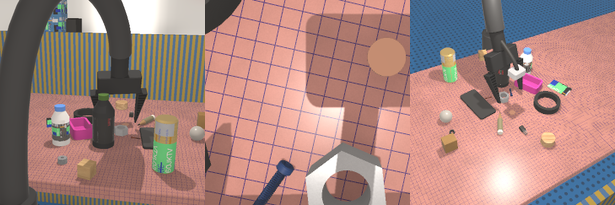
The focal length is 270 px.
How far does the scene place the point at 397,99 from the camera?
147 millimetres

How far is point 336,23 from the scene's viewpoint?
5.90 inches

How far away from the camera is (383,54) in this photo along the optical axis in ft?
0.47

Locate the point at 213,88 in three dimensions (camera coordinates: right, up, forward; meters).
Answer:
(-0.051, 0.008, 0.163)

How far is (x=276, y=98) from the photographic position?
15.8 cm

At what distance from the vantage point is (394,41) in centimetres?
14.3

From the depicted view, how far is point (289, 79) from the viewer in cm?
15.6

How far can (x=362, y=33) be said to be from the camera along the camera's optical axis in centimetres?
14.8

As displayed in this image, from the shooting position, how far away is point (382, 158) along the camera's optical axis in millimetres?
150

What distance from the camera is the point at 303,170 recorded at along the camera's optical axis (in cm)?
15.8
